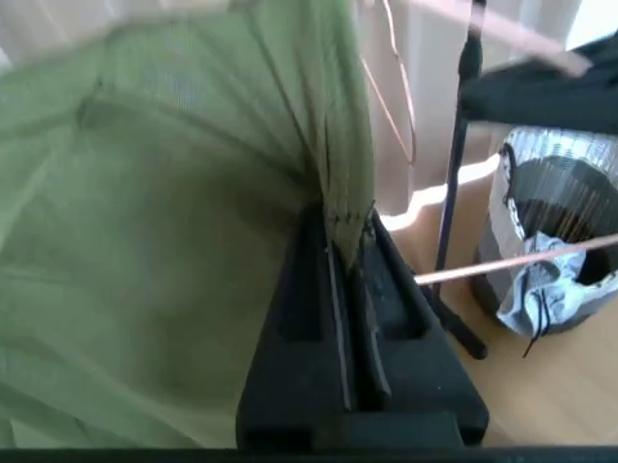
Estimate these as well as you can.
[request] camera to pixel [429, 248] distance pls
Use a full sentence.
[reply] The distance between the camera and pixel [429, 248] comes out to 135.6 centimetres.
[request] Along the viewing direction, how far away is pixel [429, 63]? Tell me briefly.
[reply] The distance between the lens and pixel [429, 63] is 102.0 centimetres.
[request] Is the camera more than 50 centimetres away from pixel [515, 414]? Reply YES or NO.
[reply] YES.
[request] In this picture, how far from the camera is pixel [497, 407]? Use a full sentence.
[reply] From the viewpoint of this photo, pixel [497, 407] is 104.9 centimetres away.
[request] What distance separates pixel [515, 418] from the camera? Use a full sentence.
[reply] From the look of it, pixel [515, 418] is 103.0 centimetres from the camera.
